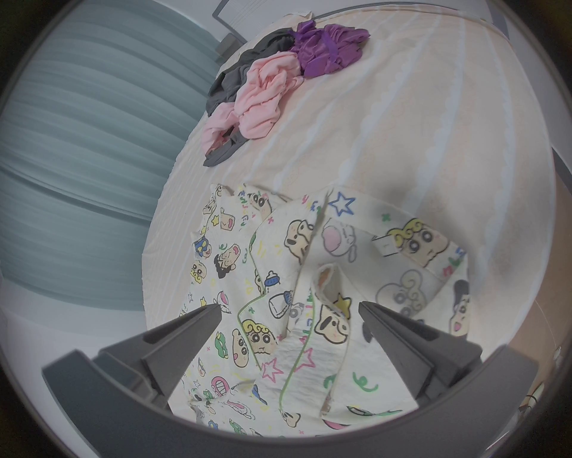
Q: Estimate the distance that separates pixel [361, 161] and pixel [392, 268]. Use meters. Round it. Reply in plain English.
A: Pixel [361, 161] and pixel [392, 268] sit about 0.11 m from each other.
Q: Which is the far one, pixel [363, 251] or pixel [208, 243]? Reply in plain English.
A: Between pixel [363, 251] and pixel [208, 243], the one lying at greater depth is pixel [208, 243].
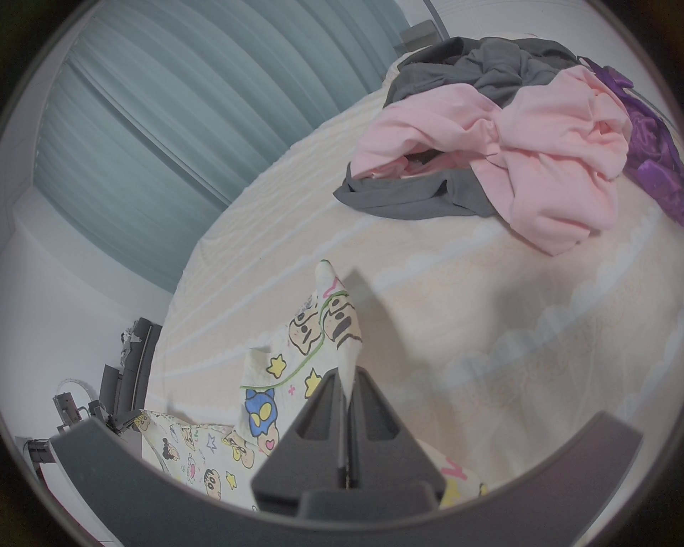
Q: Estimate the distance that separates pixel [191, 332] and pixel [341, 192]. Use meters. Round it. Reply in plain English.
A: Pixel [191, 332] and pixel [341, 192] sit about 0.44 m from each other.
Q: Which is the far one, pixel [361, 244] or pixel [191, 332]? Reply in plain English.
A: Between pixel [361, 244] and pixel [191, 332], the one lying at greater depth is pixel [191, 332].
